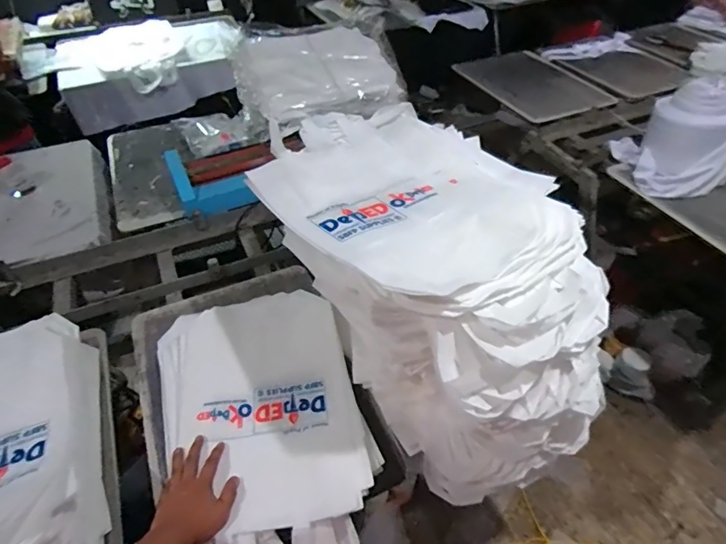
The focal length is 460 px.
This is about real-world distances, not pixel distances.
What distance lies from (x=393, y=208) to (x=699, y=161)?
105.9 centimetres

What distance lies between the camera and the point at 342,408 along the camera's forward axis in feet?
2.626

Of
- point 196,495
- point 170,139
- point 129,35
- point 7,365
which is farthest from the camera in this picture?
point 129,35

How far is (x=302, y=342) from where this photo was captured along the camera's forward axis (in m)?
0.886

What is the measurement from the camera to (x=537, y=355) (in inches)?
21.52

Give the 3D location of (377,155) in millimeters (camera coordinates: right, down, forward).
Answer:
(28, -224, 877)

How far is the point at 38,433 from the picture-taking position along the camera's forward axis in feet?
2.273

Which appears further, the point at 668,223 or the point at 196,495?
the point at 668,223

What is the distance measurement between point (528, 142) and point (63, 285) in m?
1.486

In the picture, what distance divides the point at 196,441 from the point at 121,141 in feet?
3.842

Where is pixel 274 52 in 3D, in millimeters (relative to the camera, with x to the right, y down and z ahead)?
(-286, -705, 1460)

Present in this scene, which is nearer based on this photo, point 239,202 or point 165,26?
point 239,202

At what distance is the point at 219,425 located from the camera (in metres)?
0.792

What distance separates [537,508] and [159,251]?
1.453 meters

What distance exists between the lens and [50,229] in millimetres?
1180

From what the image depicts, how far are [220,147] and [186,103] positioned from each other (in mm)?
989

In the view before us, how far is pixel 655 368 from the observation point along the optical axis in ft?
5.788

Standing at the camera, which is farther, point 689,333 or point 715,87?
point 689,333

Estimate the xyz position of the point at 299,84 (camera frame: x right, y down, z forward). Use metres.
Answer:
(-0.188, -0.554, 1.343)

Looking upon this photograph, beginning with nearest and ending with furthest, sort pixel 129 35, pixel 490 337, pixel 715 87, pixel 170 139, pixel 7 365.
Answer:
pixel 490 337
pixel 7 365
pixel 715 87
pixel 170 139
pixel 129 35

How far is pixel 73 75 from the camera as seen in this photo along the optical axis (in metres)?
1.857

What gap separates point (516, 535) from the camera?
57.40 inches

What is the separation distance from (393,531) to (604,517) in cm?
69.8
